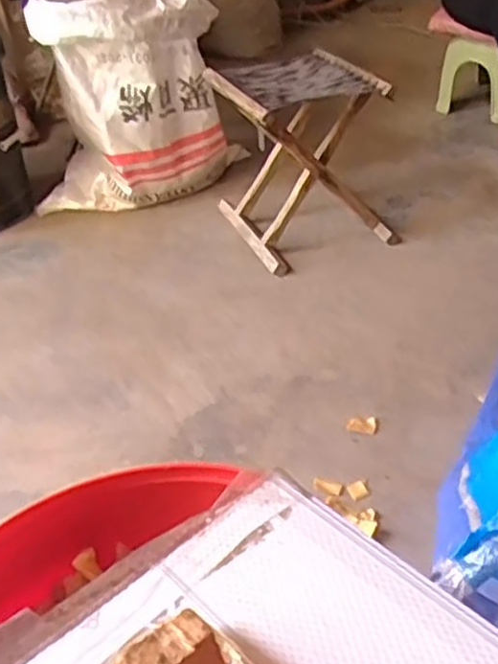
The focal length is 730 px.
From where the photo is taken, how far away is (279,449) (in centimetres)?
98.0

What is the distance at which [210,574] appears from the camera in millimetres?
414

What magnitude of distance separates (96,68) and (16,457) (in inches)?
31.47

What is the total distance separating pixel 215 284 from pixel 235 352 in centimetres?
20.6

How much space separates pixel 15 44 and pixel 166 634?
206.2cm

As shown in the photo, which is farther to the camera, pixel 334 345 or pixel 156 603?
pixel 334 345

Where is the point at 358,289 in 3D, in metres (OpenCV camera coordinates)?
(0.189, -0.072, 1.254)

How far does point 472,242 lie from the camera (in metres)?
1.339

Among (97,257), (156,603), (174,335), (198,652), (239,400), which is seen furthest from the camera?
(97,257)

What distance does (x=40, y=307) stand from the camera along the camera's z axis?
130.1 centimetres

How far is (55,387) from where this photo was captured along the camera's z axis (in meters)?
1.137

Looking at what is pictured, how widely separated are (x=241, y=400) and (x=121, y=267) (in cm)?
44.7

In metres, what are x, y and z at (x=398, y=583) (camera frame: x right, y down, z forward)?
(0.081, 0.135, 0.394)

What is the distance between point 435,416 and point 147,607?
677mm

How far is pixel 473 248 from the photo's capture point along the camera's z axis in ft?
4.343

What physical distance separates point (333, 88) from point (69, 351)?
2.036 feet

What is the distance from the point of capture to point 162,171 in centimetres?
155.3

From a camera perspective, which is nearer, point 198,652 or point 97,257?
point 198,652

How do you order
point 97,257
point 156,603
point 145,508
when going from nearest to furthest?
point 156,603, point 145,508, point 97,257

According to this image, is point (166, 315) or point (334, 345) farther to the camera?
point (166, 315)

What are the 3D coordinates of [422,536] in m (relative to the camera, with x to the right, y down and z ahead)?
(0.204, 0.239, 0.855)

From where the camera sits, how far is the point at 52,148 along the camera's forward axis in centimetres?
199.4

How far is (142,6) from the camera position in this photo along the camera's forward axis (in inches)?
54.35
